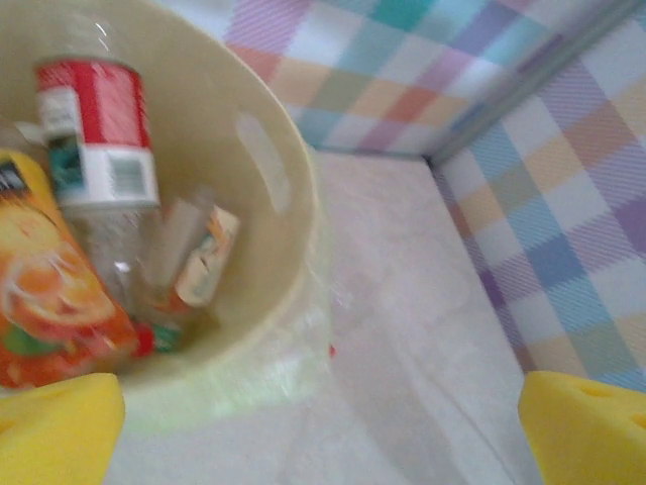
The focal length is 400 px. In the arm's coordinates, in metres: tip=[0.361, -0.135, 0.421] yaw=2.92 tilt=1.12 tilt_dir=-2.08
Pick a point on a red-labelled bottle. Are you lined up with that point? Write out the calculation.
Red-labelled bottle: at (96, 131)
Where the gripper would land if lowered straight down: (110, 478)
Error right in the picture ≈ -0.083 m
Error up in the picture ≈ 0.168 m
Picture right, in the arm's axes = (cos(yaw), sin(yaw)) = (cos(2.92), sin(2.92)) = (-0.976, 0.220)
Picture up, in the arm's axes = (-sin(yaw), cos(yaw)) = (-0.220, -0.976)
Move = error right × picture right + error up × picture up = -0.083 × (-0.976, 0.220) + 0.168 × (-0.220, -0.976) = (0.044, -0.182) m
New position = tip + move = (0.361, -0.135) + (0.044, -0.182) = (0.405, -0.317) m
Distance to move = √(0.044² + (-0.182)²) = 0.187 m
Lined up (within 0.02 m)? 0.187 ≥ 0.02, so no
